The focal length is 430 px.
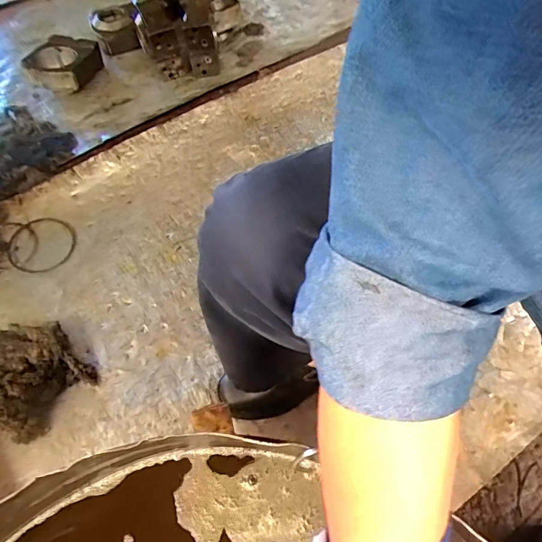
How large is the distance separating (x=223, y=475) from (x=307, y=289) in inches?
10.36

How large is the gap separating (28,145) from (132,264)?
41.4cm

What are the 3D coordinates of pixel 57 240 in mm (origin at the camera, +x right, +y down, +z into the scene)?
(-447, -65, 912)

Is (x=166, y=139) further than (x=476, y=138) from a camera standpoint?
Yes

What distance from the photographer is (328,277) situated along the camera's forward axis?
0.212m

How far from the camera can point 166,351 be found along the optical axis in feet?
2.543

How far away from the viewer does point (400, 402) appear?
0.212 metres

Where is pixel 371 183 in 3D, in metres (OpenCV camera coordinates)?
(0.044, -0.038, 0.190)

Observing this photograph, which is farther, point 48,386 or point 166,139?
point 166,139

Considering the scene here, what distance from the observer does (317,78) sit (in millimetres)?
1004

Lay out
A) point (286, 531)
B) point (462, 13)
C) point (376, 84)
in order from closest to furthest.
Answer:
point (462, 13), point (376, 84), point (286, 531)

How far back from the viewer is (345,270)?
20.6 cm

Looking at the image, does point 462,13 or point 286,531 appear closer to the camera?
point 462,13

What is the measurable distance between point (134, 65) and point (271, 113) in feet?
1.353

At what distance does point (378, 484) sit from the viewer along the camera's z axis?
0.237 meters

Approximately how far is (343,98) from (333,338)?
111 mm

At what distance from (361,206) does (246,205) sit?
0.411 ft

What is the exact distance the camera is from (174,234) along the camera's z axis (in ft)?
2.911

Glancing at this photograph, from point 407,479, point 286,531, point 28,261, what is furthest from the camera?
point 28,261

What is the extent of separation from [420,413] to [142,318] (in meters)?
0.675

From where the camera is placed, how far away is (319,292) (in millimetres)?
217

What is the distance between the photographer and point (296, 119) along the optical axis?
38.44 inches

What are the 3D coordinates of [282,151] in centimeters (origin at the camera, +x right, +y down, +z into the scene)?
(2.4, -25.8, 93.8)
